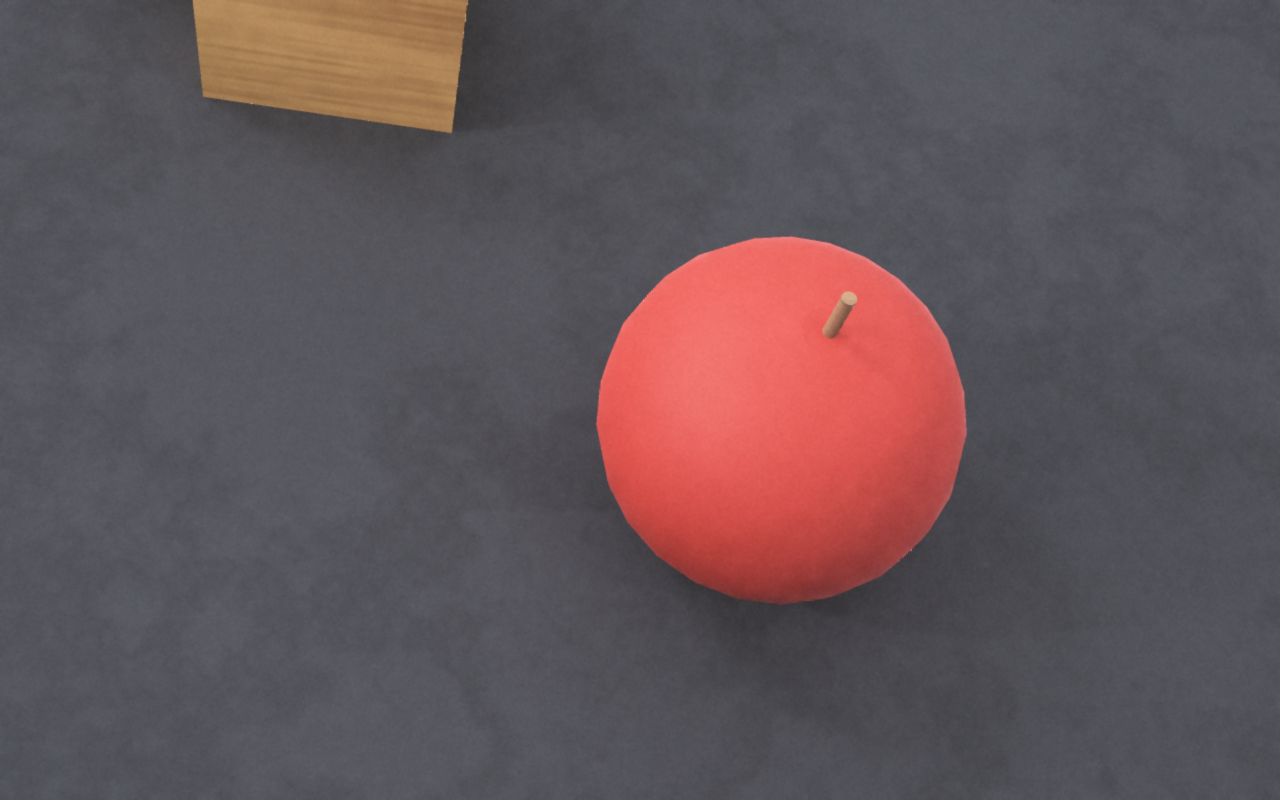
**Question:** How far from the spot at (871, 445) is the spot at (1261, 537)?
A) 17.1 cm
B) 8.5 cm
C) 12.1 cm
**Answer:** C)

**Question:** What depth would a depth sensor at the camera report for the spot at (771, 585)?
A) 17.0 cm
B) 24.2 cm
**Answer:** B)

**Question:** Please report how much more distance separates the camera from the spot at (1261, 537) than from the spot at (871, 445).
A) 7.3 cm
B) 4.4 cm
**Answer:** A)

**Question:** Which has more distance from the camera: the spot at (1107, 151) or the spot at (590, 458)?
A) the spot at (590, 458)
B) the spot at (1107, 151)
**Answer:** B)

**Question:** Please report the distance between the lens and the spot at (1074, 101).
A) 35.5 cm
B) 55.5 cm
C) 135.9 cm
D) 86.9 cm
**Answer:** A)

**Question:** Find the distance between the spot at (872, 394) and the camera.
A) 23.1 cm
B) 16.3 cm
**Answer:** A)

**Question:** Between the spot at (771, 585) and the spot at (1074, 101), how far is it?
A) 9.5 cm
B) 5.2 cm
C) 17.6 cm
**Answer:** C)

